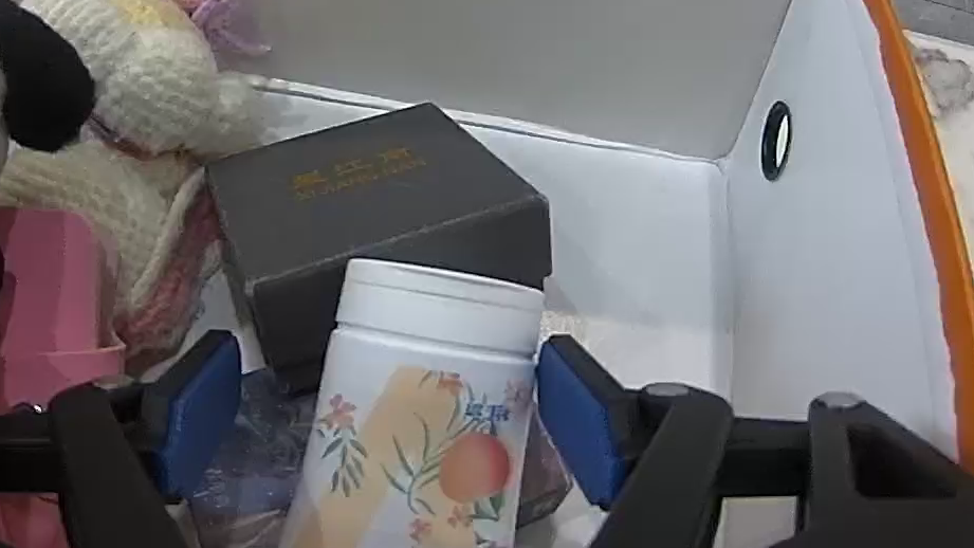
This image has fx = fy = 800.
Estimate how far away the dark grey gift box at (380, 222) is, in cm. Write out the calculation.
Real span ≈ 7.5 cm
Edges: (234, 287), (508, 167)
Apparent span = sqrt((508 - 234)^2 + (287 - 167)^2) = 299 px
Distance from the camera = focal length * real span / apparent span = 800 * 7.5 / 299 = 20.1 cm
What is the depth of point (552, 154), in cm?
27.1
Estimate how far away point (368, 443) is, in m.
0.107
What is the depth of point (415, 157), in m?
0.214
